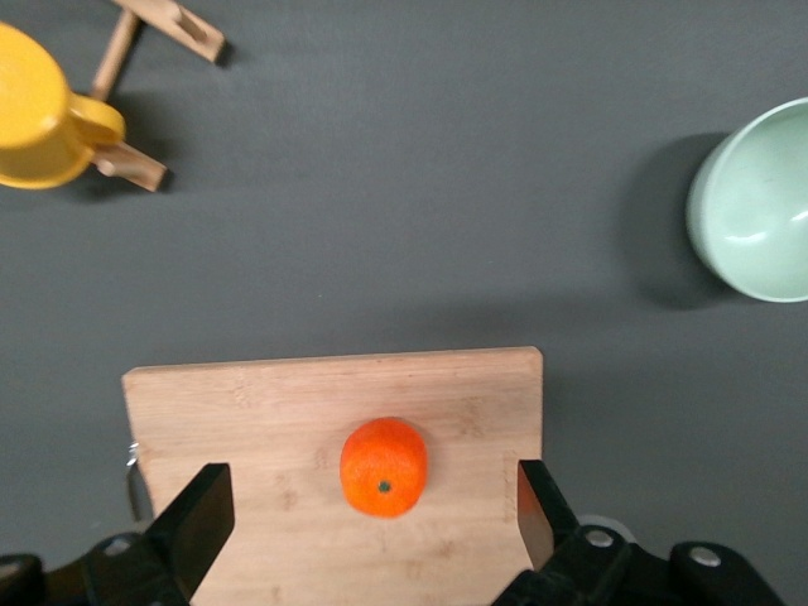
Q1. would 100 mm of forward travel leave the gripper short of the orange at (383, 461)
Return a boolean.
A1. True

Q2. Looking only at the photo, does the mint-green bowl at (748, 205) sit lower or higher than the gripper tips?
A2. Higher.

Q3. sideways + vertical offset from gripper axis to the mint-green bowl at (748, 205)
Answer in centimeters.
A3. 27.1 cm right and 12.3 cm up.

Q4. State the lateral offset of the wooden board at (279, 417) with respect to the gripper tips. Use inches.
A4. 3.7 in left.

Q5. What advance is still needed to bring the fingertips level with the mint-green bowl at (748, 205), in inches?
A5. 8.7 in.

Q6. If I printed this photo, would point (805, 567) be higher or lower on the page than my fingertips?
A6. Lower.

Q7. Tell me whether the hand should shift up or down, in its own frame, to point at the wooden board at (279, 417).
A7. Down.

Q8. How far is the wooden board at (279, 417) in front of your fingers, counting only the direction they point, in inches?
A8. 8.9 in.

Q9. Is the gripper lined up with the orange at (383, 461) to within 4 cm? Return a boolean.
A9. False

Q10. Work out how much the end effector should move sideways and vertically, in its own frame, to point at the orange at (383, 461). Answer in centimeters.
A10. 0.8 cm left and 6.2 cm down.

